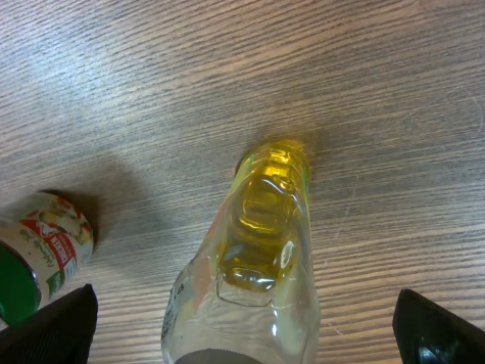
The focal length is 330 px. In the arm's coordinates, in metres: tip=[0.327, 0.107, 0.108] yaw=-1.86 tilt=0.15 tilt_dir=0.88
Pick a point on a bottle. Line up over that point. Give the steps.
Bottle: pixel (242, 316)
Going straight down, the gripper lands at: (273, 170)
Offset right in the picture ≈ 0.001 m
Offset up in the picture ≈ 0.010 m, after correcting for the viewing angle (in raw pixels, the point is below the landing spot)
Picture right, in the arm's axes = (cos(yaw), sin(yaw)) = (cos(-1.86), sin(-1.86)) = (-0.285, -0.958)
Picture up, in the arm's axes = (-sin(yaw), cos(yaw)) = (0.958, -0.285)
Move = offset right × picture right + offset up × picture up = 0.001 × (-0.285, -0.958) + 0.010 × (0.958, -0.285) = (0.009, -0.004) m
New position = tip + move = (0.327, 0.107) + (0.009, -0.004) = (0.336, 0.103) m
Length of the move = √(0.009² + (-0.004)²) = 0.010 m
Lined up before moving (within 0.02 m)? 0.010 < 0.02, so yes
